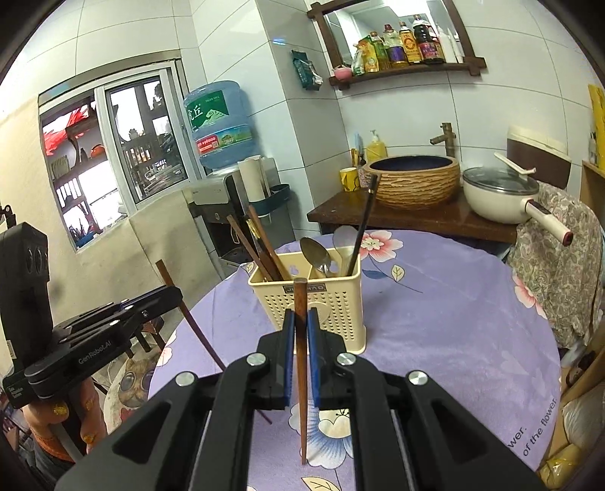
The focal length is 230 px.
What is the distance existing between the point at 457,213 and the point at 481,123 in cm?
50.6

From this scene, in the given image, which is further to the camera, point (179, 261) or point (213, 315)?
point (179, 261)

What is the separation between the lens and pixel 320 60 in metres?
0.86

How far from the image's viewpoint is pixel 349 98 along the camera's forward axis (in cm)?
96.1

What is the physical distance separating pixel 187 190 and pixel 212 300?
71.2 cm

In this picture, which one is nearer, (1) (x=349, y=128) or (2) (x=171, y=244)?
(2) (x=171, y=244)

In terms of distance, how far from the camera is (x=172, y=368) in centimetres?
36.8

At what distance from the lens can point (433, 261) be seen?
45.5cm

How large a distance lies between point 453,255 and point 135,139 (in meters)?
1.35

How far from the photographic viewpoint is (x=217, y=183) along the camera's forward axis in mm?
820

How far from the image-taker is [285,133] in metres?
0.86

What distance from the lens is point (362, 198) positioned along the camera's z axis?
95.0 cm

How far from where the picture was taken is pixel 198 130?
30.94 inches

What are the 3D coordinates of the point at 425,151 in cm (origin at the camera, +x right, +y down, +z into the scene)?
(57.0, -48.6, 89.1)

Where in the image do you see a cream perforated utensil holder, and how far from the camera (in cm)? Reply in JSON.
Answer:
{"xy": [337, 302], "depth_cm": 27.5}

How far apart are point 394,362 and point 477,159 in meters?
0.98

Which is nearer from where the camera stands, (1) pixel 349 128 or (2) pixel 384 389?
(2) pixel 384 389

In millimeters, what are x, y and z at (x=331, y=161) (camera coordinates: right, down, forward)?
(139, -445, 1026)

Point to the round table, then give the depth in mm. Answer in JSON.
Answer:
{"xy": [454, 302], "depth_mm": 339}
